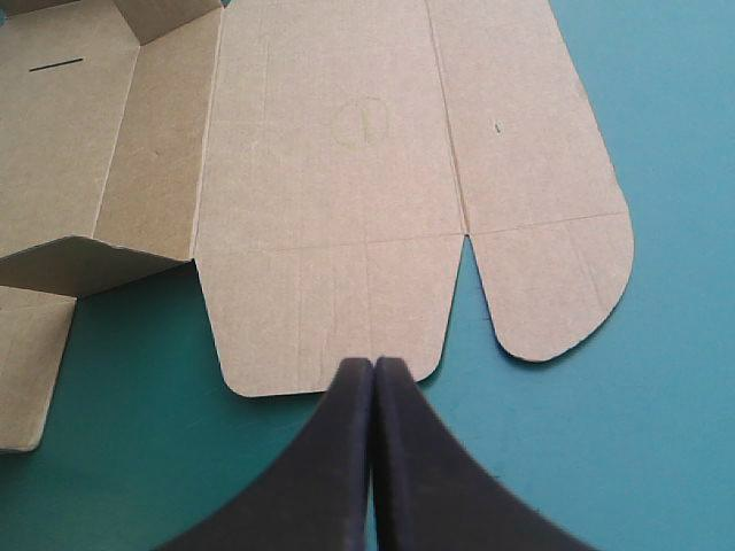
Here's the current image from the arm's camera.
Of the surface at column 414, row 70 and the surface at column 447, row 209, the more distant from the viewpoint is the surface at column 414, row 70.
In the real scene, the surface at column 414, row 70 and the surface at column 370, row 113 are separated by 3.8 cm, point to point.
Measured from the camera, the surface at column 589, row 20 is 31.7 cm away.
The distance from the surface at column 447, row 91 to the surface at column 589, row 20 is 9.0 cm.
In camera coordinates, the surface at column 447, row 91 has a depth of 30.8 cm.
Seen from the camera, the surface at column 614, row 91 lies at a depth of 28.7 cm.
